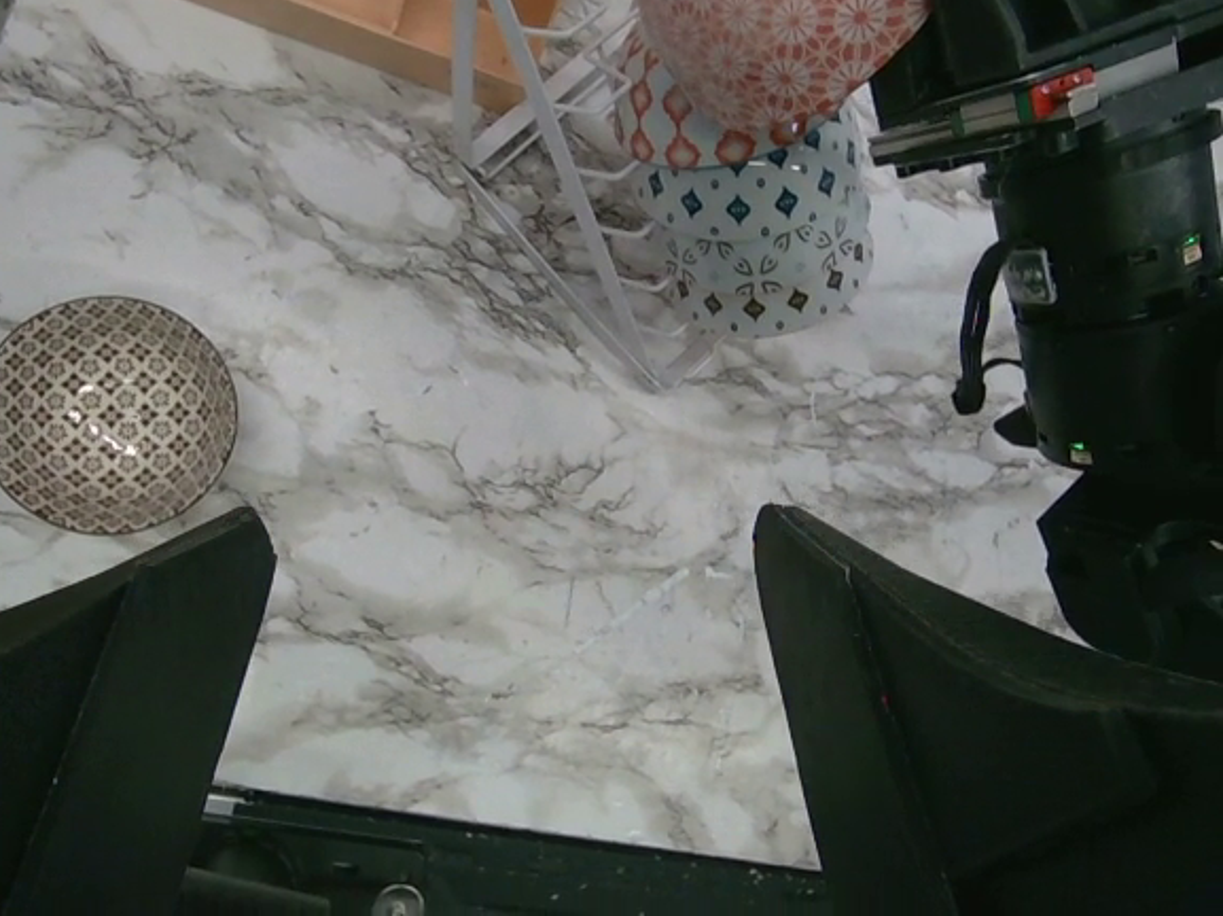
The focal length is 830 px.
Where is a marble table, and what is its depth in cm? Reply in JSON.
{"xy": [503, 492], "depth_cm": 50.9}
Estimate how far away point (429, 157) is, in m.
0.509
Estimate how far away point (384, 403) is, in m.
0.492
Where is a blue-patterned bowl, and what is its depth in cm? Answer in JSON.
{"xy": [757, 230], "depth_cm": 39.2}
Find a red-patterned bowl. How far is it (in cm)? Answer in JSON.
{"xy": [789, 5], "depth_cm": 23.2}
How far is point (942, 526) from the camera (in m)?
0.596
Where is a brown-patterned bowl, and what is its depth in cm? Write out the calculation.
Pixel: (104, 414)
Opposite edges: (107, 297), (107, 535)
Apparent span = 535 − 297 = 238 px
Actual span ≈ 11.5 cm
Depth = focal length × actual span / apparent span = 830 × 11.5 / 238 = 40.1 cm
